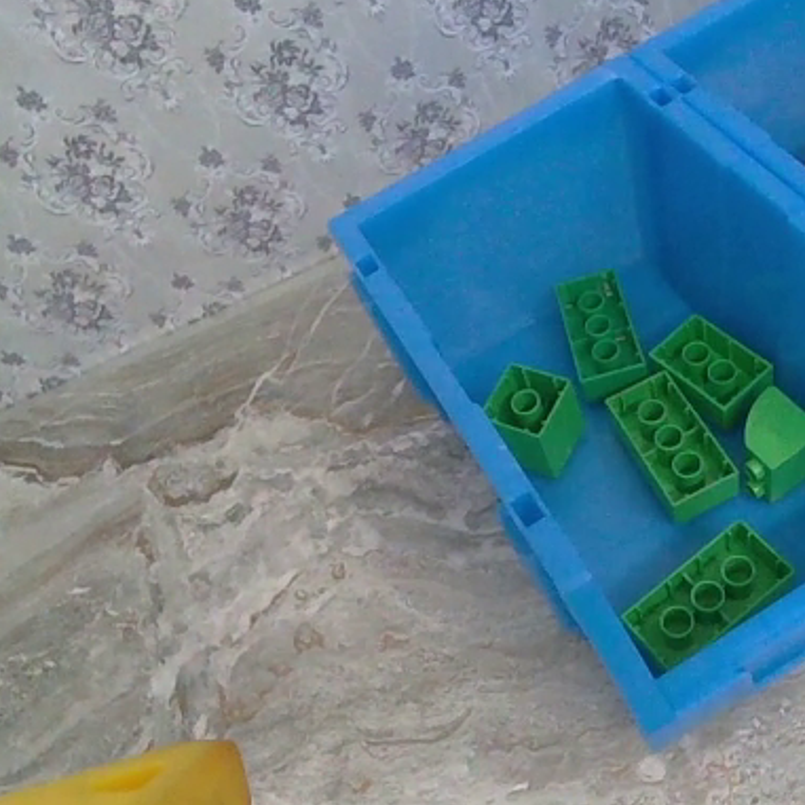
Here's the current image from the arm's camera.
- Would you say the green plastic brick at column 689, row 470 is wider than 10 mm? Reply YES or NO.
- YES
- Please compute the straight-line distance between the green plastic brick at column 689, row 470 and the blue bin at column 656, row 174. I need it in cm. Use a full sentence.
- Measured in 3D, the distance from the green plastic brick at column 689, row 470 to the blue bin at column 656, row 174 is 13.6 cm.
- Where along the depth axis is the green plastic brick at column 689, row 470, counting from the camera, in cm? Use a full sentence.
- Measured from the camera, the green plastic brick at column 689, row 470 is 36.6 cm away.
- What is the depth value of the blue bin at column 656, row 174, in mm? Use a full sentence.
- From the viewpoint of this photo, the blue bin at column 656, row 174 is 377 mm away.
